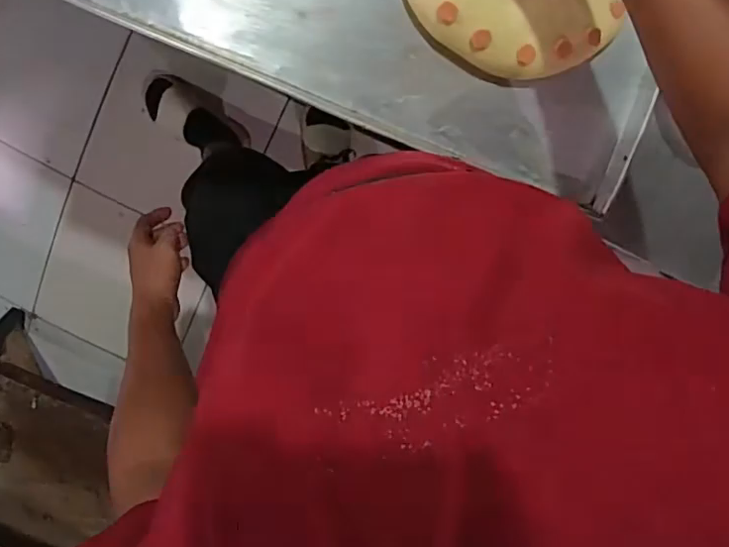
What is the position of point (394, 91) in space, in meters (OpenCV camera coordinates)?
(0.026, -0.159, 0.519)

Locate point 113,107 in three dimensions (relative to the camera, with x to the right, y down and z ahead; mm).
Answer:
(-577, -355, 1271)

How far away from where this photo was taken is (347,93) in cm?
51.3

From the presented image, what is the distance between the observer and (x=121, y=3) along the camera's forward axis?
0.456 m

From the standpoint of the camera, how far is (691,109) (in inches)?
13.58

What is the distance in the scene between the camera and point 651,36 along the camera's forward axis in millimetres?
352

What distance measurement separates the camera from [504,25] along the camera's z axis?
0.477m

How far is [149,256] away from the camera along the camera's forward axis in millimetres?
654

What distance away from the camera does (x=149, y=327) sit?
1.876ft

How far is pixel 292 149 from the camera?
4.423 ft

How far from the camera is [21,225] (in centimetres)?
137.5

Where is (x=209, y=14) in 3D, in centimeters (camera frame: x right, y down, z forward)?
(-13.5, -21.5, 47.4)
